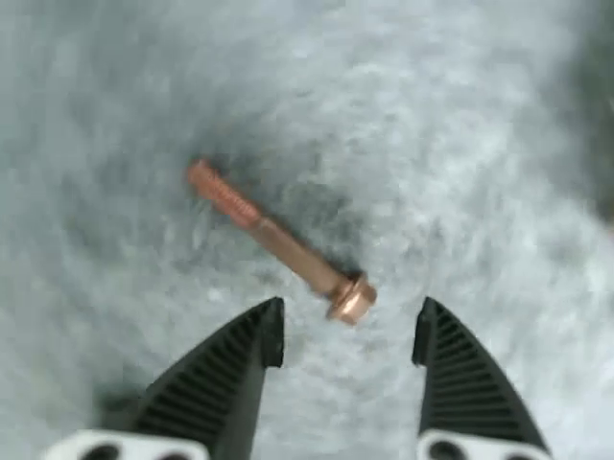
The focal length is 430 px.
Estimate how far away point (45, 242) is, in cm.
16.1
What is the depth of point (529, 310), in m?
0.149
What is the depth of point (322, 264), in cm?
14.8
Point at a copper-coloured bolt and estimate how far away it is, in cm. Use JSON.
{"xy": [273, 241], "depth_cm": 14.6}
